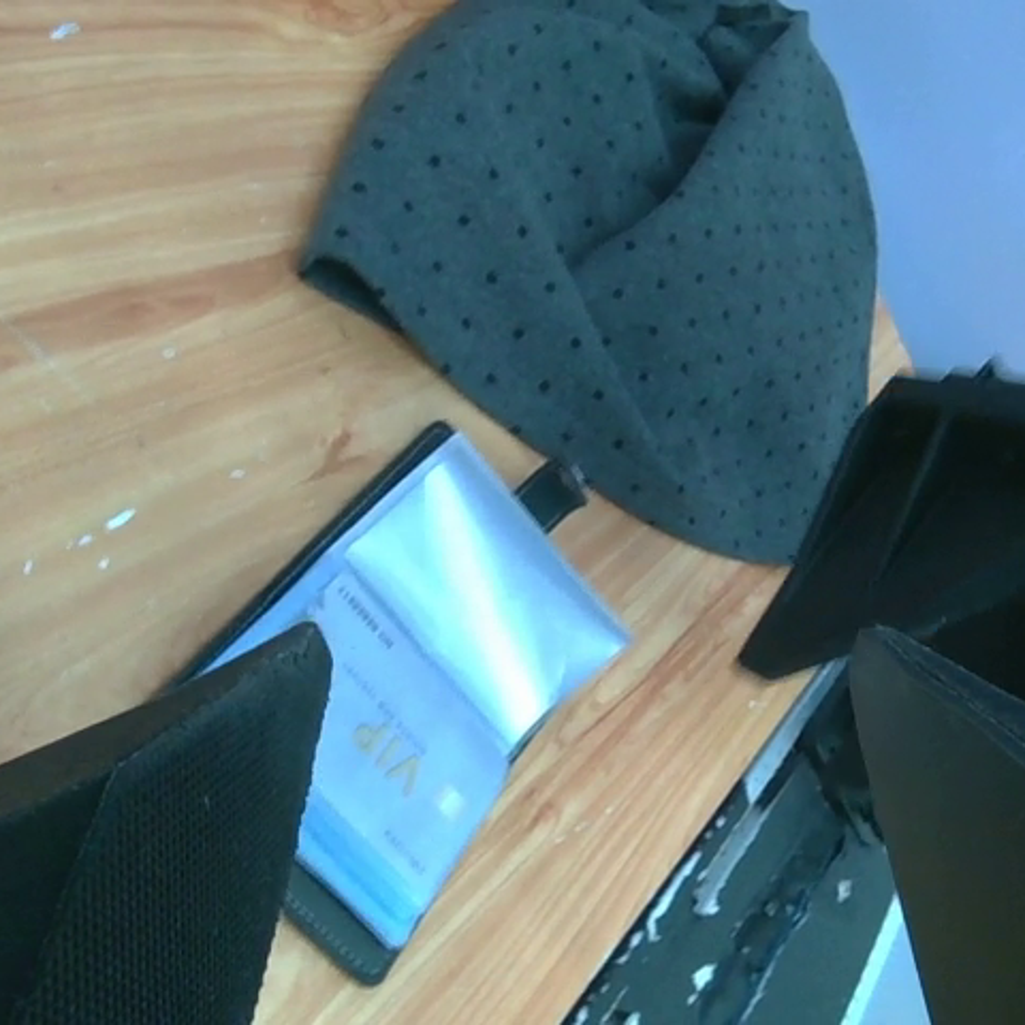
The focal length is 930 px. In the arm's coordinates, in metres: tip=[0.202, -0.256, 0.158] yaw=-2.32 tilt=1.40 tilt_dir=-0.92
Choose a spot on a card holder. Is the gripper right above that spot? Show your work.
Card holder: at (436, 588)
Spot straight below the gripper: (199, 760)
Offset right in the picture ~ 0.065 m
Offset up in the picture ~ 0.067 m
Picture right, in the arm's axes = (cos(yaw), sin(yaw)) = (cos(-2.32), sin(-2.32)) = (-0.681, -0.732)
Picture up, in the arm's axes = (-sin(yaw), cos(yaw)) = (0.732, -0.681)
Move = offset right * picture right + offset up * picture up = 0.065 * (-0.681, -0.732) + 0.067 * (0.732, -0.681) = (0.005, -0.093) m
Goal = tip + move = (0.202, -0.256) + (0.005, -0.093) = (0.207, -0.349) m
Distance to move = sqrt(0.005**2 + (-0.093)**2) = 0.093 m
Lined up (within 0.02 m)? 0.093 >= 0.02, so no
